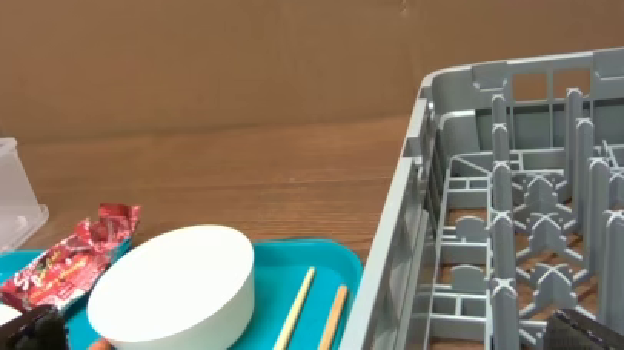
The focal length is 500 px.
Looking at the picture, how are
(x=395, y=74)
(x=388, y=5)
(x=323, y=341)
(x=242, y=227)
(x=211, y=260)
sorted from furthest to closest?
(x=395, y=74)
(x=388, y=5)
(x=242, y=227)
(x=211, y=260)
(x=323, y=341)

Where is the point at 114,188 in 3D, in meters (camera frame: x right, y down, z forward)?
(-0.255, 0.016, 0.640)

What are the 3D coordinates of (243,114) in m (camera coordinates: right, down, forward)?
(-0.099, -0.088, 0.716)

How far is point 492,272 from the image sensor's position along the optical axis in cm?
33.8

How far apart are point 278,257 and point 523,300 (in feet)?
0.618

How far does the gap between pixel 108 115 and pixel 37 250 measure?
357 millimetres

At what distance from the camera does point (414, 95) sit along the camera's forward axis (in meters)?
0.620

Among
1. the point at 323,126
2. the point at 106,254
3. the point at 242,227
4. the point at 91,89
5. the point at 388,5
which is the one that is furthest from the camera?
the point at 91,89

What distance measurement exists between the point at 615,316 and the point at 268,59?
1.654 ft

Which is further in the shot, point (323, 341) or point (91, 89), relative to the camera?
point (91, 89)

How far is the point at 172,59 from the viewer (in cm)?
70.7

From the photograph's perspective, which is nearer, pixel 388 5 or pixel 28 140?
pixel 388 5

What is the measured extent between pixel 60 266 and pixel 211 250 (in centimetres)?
15.4

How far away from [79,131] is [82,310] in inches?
20.16

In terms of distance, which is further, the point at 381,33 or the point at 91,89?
the point at 91,89

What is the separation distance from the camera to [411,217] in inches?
11.91

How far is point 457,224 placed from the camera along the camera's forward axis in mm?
390

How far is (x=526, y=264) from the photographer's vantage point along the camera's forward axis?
349 millimetres

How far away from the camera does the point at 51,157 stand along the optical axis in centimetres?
80.5

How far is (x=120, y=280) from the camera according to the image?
37.4cm

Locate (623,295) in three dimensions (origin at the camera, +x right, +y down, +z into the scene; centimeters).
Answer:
(15.8, 6.1, 25.7)

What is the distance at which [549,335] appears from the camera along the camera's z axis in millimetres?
95

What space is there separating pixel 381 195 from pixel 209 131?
13.94 inches
